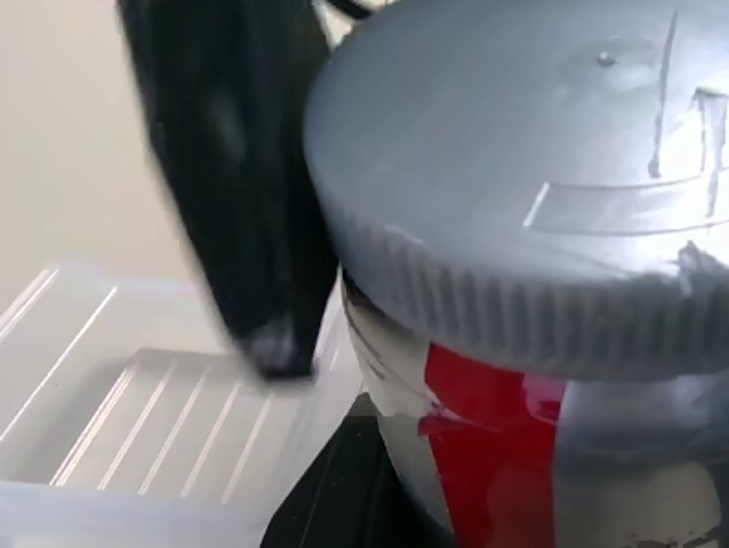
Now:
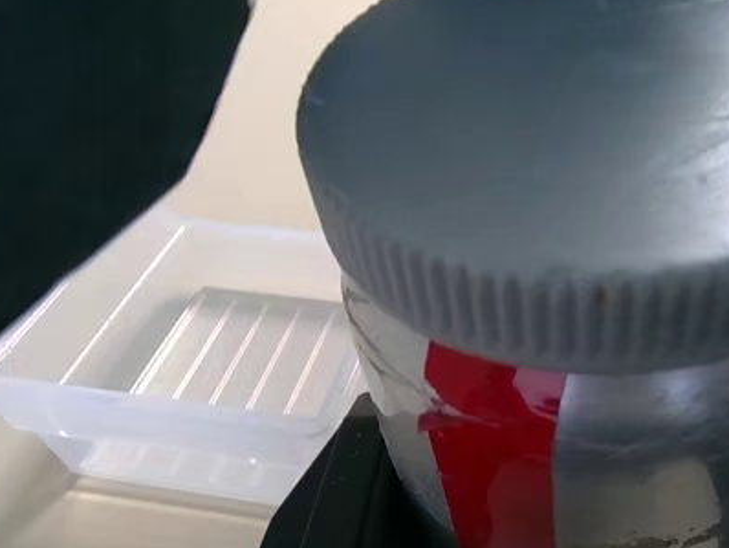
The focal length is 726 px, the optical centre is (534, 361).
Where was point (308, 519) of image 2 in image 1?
on the gripper
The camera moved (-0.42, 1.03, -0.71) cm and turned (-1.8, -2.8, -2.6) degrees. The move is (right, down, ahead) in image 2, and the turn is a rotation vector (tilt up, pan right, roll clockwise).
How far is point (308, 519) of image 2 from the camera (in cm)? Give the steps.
Same point in image 1: it moves with the camera, so can't triangulate
Estimated depth: about 8.3 cm
